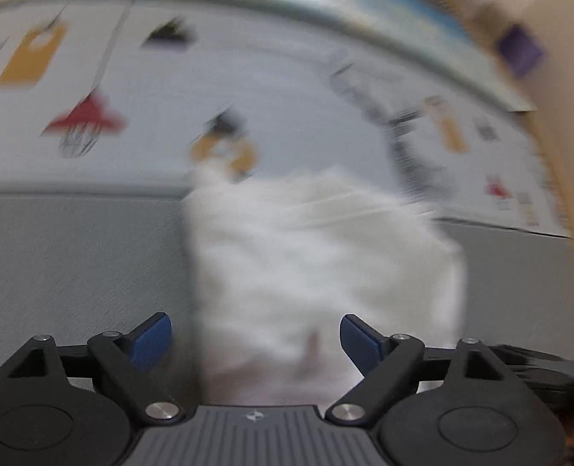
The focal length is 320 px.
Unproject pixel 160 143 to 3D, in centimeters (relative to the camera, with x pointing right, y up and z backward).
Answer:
(-11.1, 8.0, -25.7)

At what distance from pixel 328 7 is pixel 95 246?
558mm

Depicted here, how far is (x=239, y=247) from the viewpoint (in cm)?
19.7

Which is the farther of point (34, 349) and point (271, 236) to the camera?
point (271, 236)

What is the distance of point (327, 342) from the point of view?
19.2 centimetres

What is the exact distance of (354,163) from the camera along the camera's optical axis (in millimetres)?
337

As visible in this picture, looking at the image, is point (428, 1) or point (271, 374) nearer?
point (271, 374)

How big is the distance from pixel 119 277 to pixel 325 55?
40.8 cm

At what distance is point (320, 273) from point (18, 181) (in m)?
0.256

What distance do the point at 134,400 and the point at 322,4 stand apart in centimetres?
63.4

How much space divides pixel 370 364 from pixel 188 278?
15.1 cm

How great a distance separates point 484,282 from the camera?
0.359 metres

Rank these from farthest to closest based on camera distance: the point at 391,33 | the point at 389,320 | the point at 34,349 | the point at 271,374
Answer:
the point at 391,33
the point at 389,320
the point at 271,374
the point at 34,349

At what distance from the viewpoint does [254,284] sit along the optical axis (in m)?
0.191

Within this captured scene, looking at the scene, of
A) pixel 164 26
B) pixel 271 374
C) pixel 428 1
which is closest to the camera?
pixel 271 374

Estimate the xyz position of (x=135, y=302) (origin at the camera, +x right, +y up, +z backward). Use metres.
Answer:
(-0.106, -0.048, -0.201)

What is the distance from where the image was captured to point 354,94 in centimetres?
39.8

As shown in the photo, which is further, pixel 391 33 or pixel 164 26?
pixel 391 33

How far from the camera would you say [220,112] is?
0.975ft

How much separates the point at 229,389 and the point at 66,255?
0.151 meters

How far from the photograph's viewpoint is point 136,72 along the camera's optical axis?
0.281 metres

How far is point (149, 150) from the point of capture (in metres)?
0.249

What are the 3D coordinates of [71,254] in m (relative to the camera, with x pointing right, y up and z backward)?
(-0.157, -0.015, -0.194)
